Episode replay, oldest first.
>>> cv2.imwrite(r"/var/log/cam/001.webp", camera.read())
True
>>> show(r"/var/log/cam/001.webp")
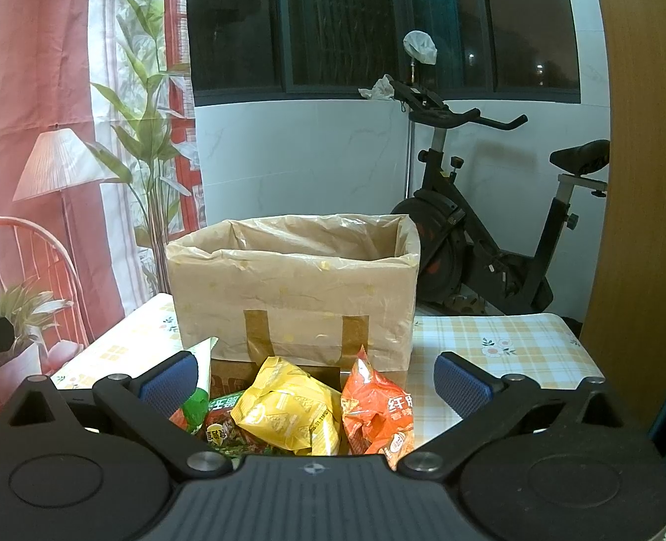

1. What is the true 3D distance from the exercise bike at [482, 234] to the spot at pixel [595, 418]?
A string stretched from the exercise bike at [482, 234] to the spot at pixel [595, 418] would measure 137.4 cm.
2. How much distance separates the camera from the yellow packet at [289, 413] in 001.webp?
The camera's distance to the yellow packet at [289, 413] in 001.webp comes out to 31.5 cm.
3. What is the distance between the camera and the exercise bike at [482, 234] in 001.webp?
The camera is separated from the exercise bike at [482, 234] in 001.webp by 133.3 cm.
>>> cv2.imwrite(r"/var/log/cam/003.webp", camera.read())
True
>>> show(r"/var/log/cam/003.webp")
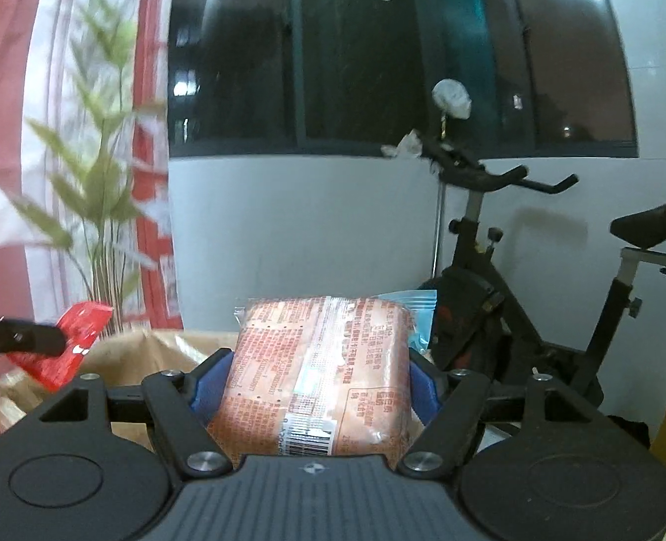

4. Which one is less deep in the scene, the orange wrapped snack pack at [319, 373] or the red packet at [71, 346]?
Comparing how far the orange wrapped snack pack at [319, 373] and the red packet at [71, 346] are from the camera, the nearer is the orange wrapped snack pack.
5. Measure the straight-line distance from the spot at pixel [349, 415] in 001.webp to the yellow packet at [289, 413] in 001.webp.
The vector from the spot at pixel [349, 415] in 001.webp to the yellow packet at [289, 413] in 001.webp has a length of 5.4 cm.
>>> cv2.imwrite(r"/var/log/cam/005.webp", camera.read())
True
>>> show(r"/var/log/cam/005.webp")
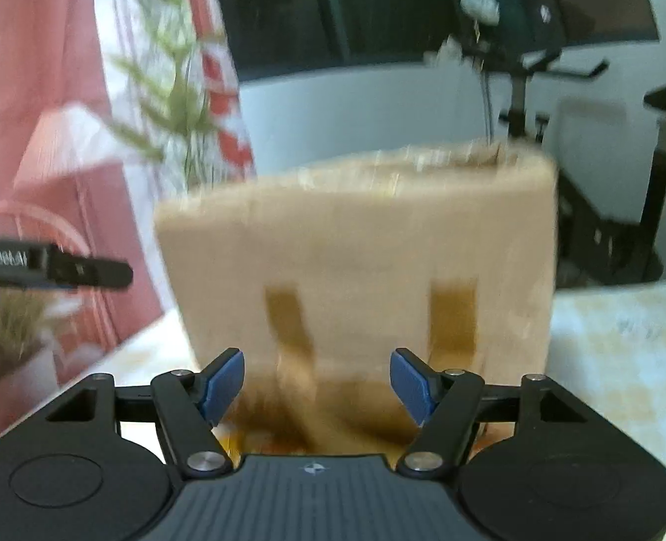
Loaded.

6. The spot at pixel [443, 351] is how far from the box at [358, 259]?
distance from the box at [358, 259] to the spot at pixel [443, 351] is roughly 7.6 cm
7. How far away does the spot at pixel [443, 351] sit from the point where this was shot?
The spot at pixel [443, 351] appears at a camera distance of 21.4 cm.
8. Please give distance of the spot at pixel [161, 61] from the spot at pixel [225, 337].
distance from the spot at pixel [161, 61] to the spot at pixel [225, 337] is roughly 66.5 cm
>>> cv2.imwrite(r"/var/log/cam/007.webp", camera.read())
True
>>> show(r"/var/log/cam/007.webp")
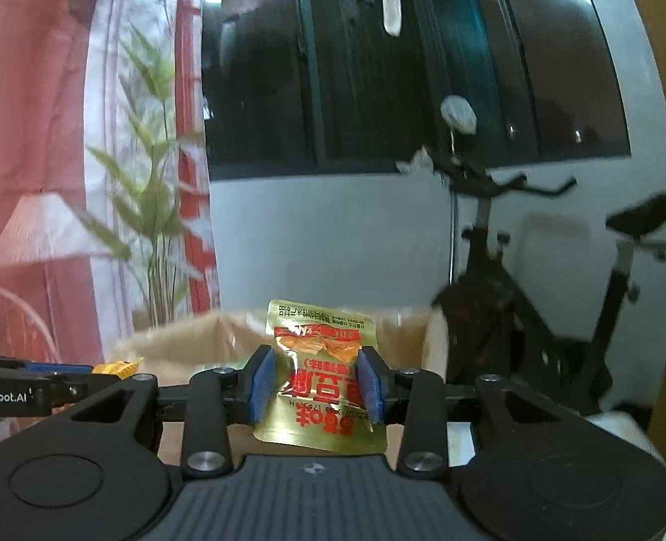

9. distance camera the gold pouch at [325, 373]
Seen from the camera, the gold pouch at [325, 373] lies at a depth of 13.2 cm.
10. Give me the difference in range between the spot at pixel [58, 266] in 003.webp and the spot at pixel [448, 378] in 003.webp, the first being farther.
From the camera, the spot at pixel [58, 266] in 003.webp is more distant than the spot at pixel [448, 378] in 003.webp by 43.8 cm.
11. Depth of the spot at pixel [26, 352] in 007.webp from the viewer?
The spot at pixel [26, 352] in 007.webp sits 46.5 cm from the camera.
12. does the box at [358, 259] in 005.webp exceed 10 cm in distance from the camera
Yes.
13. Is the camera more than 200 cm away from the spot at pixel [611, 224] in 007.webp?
No.
